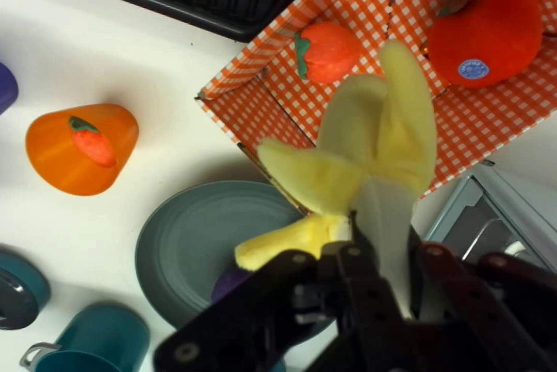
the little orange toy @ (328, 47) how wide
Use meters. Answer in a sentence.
The physical width of the little orange toy @ (328, 47) comes out to 0.053m.
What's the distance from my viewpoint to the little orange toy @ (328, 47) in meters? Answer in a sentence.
The range from the camera to the little orange toy @ (328, 47) is 0.301m.
